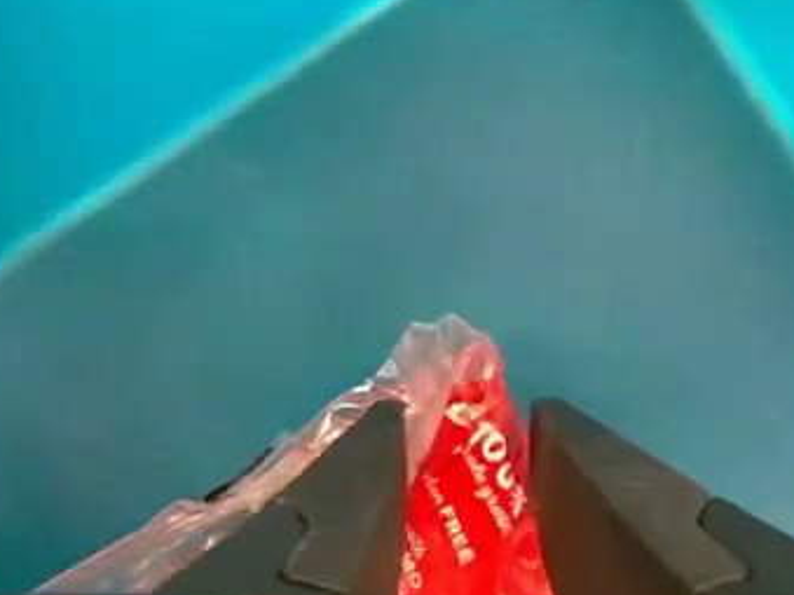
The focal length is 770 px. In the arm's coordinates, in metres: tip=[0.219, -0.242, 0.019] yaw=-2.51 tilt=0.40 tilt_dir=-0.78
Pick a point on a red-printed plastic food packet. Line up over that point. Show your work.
Red-printed plastic food packet: pixel (471, 490)
Where the gripper would land: (486, 440)
Gap right in the image ≈ -0.002 m
Gap up in the image ≈ -0.007 m
Image right, in the arm's axes = (cos(yaw), sin(yaw)) = (cos(-2.51), sin(-2.51)) = (-0.807, -0.590)
Image up, in the arm's axes = (-sin(yaw), cos(yaw)) = (0.590, -0.807)
Move = gap right × image right + gap up × image up = -0.002 × (-0.807, -0.590) + (-0.007) × (0.590, -0.807) = (-0.003, 0.007) m
New position = tip + move = (0.219, -0.242) + (-0.003, 0.007) = (0.216, -0.235) m
Distance to move = √((-0.003)² + 0.007²) = 0.008 m
Already lined up (within 0.02 m)? 0.008 < 0.02, so yes
